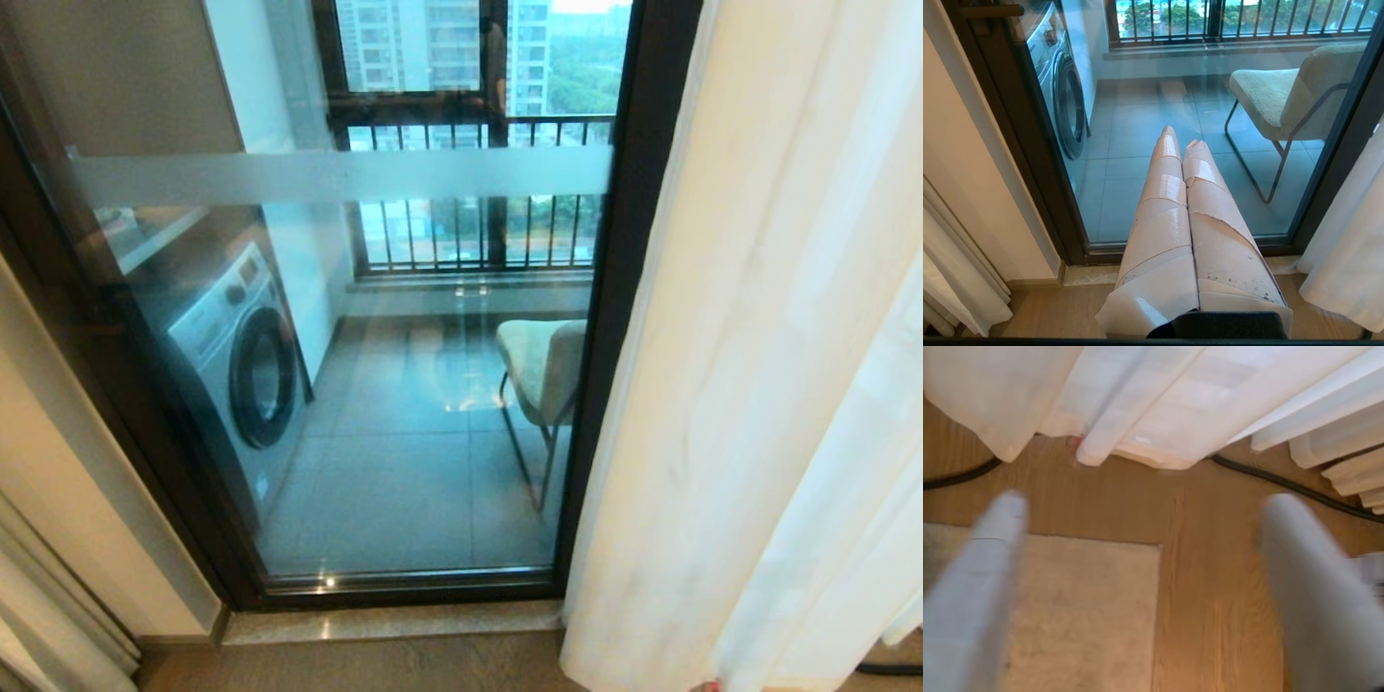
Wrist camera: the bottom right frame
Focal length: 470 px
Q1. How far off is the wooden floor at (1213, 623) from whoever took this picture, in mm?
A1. 1289

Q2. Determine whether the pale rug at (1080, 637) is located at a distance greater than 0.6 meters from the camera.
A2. yes

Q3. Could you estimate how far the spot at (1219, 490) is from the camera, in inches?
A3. 50.9

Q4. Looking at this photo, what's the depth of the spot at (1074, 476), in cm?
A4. 117.0

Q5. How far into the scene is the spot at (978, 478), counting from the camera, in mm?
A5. 1095

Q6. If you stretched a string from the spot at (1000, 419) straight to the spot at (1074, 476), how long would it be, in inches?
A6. 10.3

